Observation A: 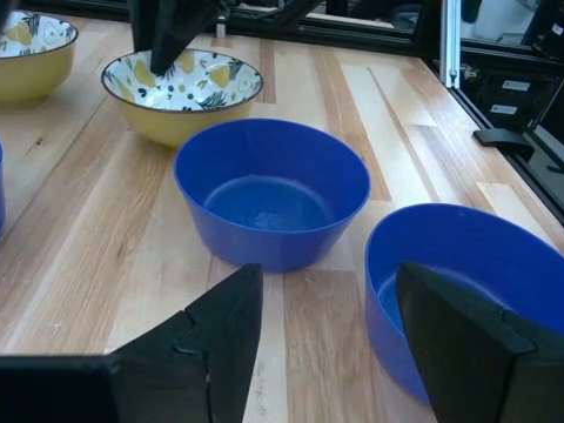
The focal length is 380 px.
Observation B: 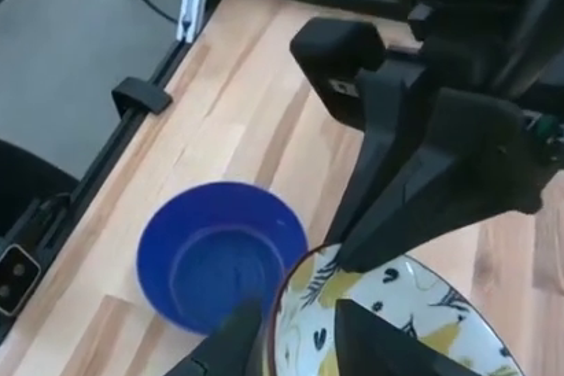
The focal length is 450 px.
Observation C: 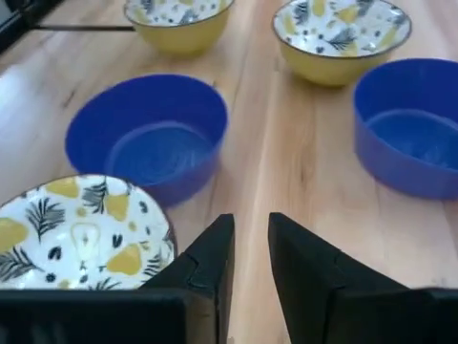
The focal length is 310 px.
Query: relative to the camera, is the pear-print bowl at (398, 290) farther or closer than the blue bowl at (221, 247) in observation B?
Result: closer
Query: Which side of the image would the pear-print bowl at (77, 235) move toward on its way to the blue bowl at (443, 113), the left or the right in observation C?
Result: right
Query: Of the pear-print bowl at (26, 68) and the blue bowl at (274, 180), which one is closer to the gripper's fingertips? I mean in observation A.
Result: blue bowl
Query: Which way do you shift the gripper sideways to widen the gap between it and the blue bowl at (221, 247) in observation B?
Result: right
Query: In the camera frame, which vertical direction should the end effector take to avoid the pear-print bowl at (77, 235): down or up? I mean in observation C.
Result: up
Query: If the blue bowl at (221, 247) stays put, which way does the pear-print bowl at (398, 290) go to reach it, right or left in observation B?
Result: left
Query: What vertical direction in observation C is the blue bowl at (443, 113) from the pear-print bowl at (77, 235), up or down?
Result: up
